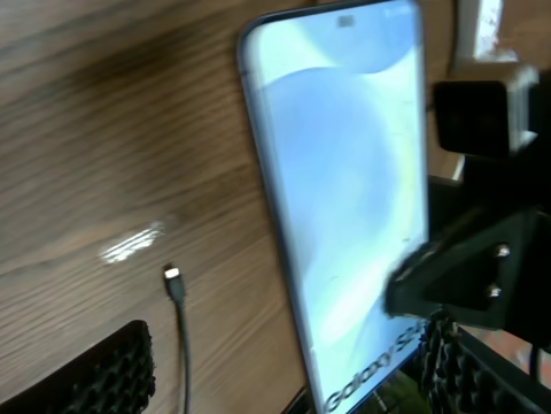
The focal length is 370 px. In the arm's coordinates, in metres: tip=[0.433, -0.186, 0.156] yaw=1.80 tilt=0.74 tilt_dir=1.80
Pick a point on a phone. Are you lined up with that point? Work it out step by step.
Phone: pixel (330, 56)
Where the gripper would land if lowered straight down: (74, 169)
Gap right in the image ≈ 0.043 m
Gap up in the image ≈ 0.064 m
Image right, in the arm's axes = (cos(yaw), sin(yaw)) = (cos(1.80), sin(1.80)) = (-0.227, 0.974)
Image up, in the arm's axes = (-sin(yaw), cos(yaw)) = (-0.974, -0.227)
Move = gap right × image right + gap up × image up = 0.043 × (-0.227, 0.974) + 0.064 × (-0.974, -0.227) = (-0.072, 0.027) m
New position = tip + move = (0.433, -0.186) + (-0.072, 0.027) = (0.361, -0.159) m
Length of the move = √((-0.072)² + 0.027²) = 0.077 m
Lined up (within 0.02 m)? 0.077 ≥ 0.02, so no
